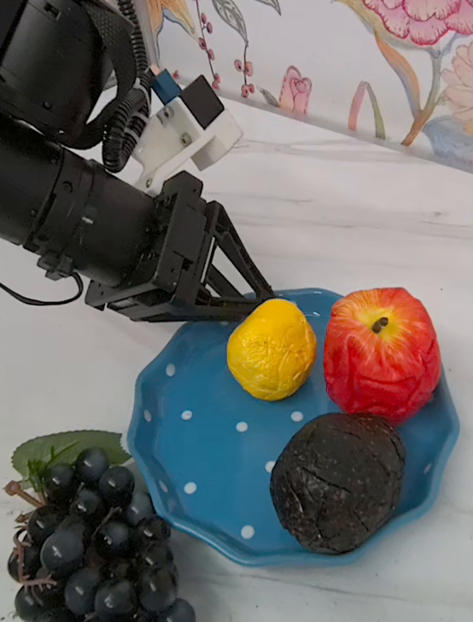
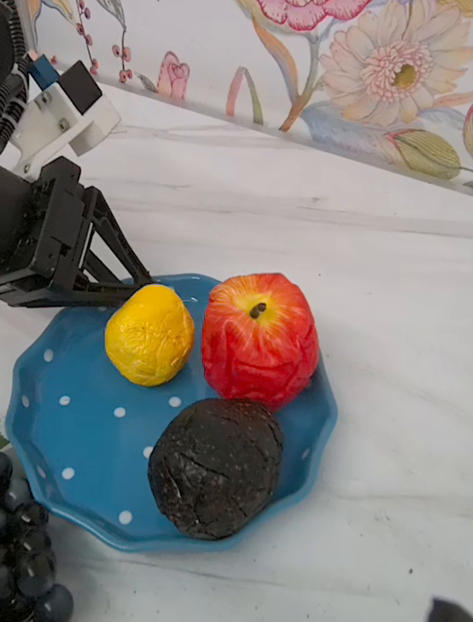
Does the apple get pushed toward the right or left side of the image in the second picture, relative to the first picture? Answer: Left
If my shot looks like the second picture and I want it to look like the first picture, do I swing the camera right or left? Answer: Left
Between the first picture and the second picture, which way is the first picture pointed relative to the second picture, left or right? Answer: Left
